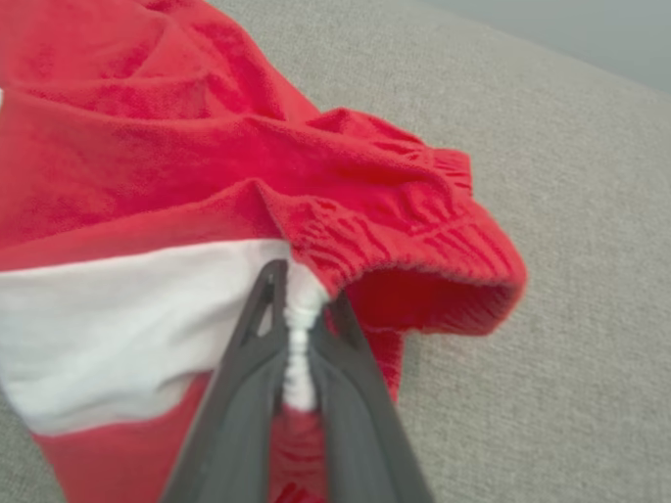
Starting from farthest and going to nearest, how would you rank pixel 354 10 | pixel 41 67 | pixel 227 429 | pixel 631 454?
1. pixel 354 10
2. pixel 631 454
3. pixel 41 67
4. pixel 227 429

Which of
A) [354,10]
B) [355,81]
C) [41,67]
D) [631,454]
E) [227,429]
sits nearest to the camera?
[227,429]

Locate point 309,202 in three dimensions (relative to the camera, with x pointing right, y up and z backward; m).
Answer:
(-0.006, 0.010, -0.098)

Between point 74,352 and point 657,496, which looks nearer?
point 74,352

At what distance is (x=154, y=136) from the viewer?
0.099 meters

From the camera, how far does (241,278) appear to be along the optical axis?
0.099 meters

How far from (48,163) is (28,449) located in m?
0.084

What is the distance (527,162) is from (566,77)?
0.132 m

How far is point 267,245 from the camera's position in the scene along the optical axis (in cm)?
10.0

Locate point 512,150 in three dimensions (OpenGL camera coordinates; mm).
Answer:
(91, 53, -255)

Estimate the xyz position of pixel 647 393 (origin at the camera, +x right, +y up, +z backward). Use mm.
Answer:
(119, -55, -190)

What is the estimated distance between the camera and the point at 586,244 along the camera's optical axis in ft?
0.746

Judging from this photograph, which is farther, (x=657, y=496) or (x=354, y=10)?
(x=354, y=10)

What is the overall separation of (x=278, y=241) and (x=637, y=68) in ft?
2.273

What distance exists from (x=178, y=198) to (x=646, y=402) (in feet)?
0.612

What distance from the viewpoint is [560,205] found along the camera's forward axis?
0.239 metres

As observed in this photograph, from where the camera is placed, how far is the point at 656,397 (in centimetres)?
19.0

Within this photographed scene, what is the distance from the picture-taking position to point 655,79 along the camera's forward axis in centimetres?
62.6

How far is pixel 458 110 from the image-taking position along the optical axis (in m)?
0.265

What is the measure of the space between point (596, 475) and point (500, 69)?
9.55 inches

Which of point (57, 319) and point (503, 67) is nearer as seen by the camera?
point (57, 319)

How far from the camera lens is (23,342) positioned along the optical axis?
9.2 centimetres

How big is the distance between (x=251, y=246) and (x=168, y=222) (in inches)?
0.68
